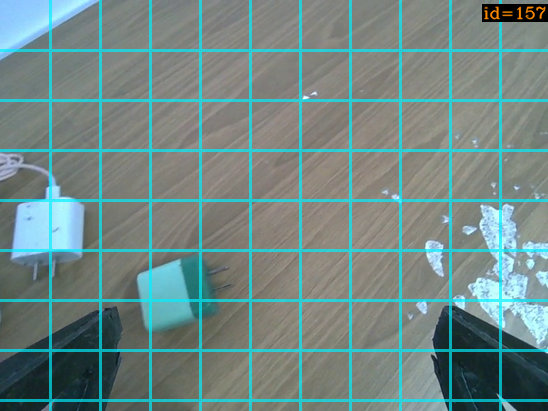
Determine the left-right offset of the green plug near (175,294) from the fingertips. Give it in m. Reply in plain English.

Estimate: 0.064 m to the left.

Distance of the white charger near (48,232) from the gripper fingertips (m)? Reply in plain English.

0.216 m.

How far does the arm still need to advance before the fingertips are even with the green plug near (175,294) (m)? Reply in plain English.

That'd be 0.102 m.

